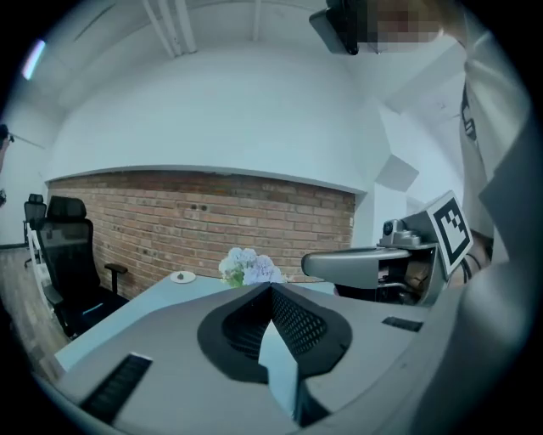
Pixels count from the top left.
**how far past point (x=335, y=260) is point (x=205, y=149), depth-wise
(Unit: inches) A rough figure will do. Format: JSON**
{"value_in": 20}

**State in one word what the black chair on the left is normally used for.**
Sitting

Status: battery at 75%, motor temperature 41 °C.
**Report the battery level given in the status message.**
75%

**Which is nearest the camera out of point (x=235, y=114) and point (x=295, y=310)? Format: JSON**
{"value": "point (x=295, y=310)"}

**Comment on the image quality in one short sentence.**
The image is slightly soft, with strong fisheye distortion and dark corners.

**As seen in the photo, which lies farther from the camera: point (x=310, y=298) or the rough brick wall seen at (x=196, y=228)? Format: JSON**
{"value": "rough brick wall seen at (x=196, y=228)"}

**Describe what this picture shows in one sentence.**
A wide fisheye view of a room with a brick and white wall, a light blue table with pale flowers on it, black office chairs on the left, and grey gripper parts in the foreground.

**How far is the rough brick wall seen at (x=196, y=228) located from point (x=181, y=165) (inches)? A rough figure will do. Format: JSON**
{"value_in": 15}

